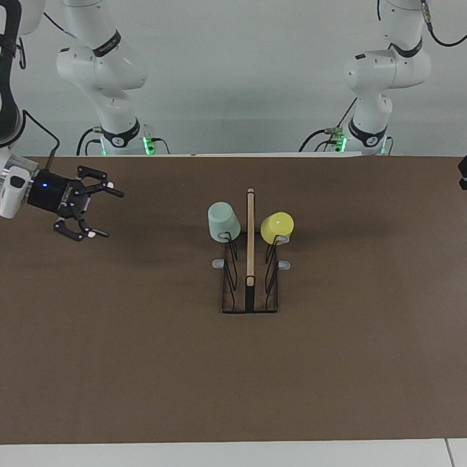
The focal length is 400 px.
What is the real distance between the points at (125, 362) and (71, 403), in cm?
12.8
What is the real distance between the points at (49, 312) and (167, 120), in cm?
118.4
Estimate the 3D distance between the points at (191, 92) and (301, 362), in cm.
132.2
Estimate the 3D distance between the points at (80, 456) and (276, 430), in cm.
38.1
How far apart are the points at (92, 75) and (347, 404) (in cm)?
104.6
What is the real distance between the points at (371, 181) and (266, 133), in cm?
89.2
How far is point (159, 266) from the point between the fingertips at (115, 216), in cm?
21.9
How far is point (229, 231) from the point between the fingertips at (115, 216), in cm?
25.7
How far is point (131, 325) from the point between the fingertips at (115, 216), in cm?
26.3
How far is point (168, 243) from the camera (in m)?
1.054
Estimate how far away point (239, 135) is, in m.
1.974
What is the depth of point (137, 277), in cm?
99.4
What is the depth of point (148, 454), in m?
0.771
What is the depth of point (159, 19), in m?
1.499
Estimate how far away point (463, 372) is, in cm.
86.8
